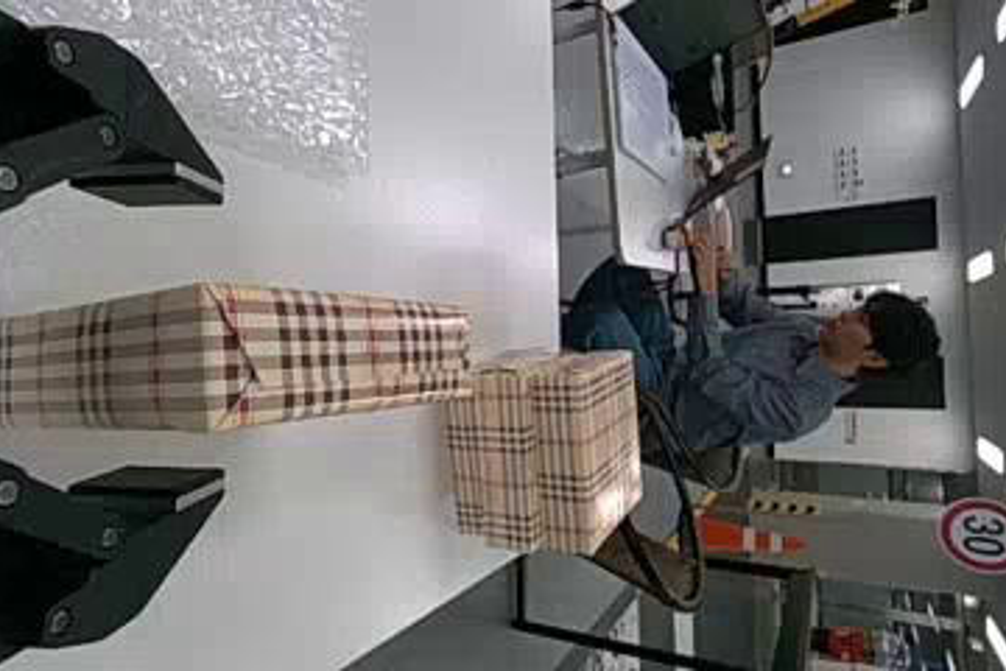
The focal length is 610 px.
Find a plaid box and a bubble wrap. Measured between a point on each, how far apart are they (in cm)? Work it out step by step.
Plaid box: at (202, 356), depth ≈ 12.5 cm
Bubble wrap: at (255, 62), depth ≈ 23.8 cm
Gap across the image ≈ 11.6 cm
Depth gap = 23.8 - 12.5 = 11.3 cm
Total distance = √(gap across the image² + depth gap²) = √(11.6² + 11.3²) = 16.2 cm
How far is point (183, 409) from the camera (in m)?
0.128
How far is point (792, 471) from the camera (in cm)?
980.1
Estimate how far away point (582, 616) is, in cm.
278.8
